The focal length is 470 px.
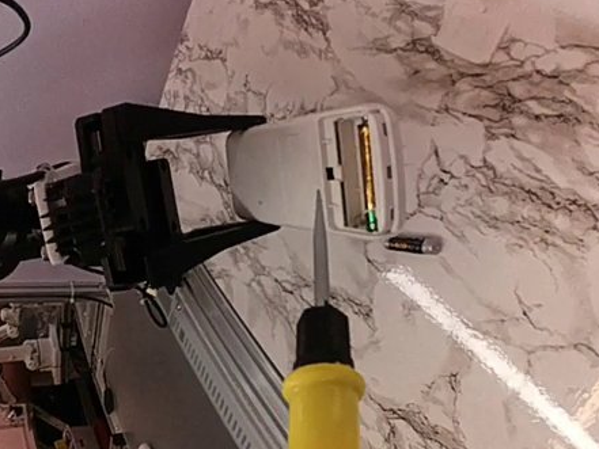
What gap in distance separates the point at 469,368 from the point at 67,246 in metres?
0.239

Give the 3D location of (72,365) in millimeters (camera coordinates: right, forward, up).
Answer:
(-728, 1331, -441)

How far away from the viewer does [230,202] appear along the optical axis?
51.8 centimetres

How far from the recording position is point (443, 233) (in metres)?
0.297

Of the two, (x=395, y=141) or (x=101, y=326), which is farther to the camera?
(x=101, y=326)

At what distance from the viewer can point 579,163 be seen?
0.225 m

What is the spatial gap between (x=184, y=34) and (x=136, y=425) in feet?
2.198

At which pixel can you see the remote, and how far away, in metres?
(295,172), 0.222 metres

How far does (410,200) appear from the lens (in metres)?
0.321

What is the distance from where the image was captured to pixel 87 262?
0.174 meters

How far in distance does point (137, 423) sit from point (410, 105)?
2.365 ft

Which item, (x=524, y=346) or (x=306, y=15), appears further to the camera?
(x=306, y=15)

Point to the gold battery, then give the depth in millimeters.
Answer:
(366, 175), 188 millimeters

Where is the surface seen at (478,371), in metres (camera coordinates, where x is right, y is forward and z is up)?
(0.112, 0.268, -0.091)

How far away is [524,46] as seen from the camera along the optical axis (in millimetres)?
252

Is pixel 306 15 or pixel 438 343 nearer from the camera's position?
pixel 438 343

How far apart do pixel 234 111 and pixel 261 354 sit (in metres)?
0.269

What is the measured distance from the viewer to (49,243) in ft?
0.543

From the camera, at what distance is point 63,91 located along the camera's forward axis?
2.247ft
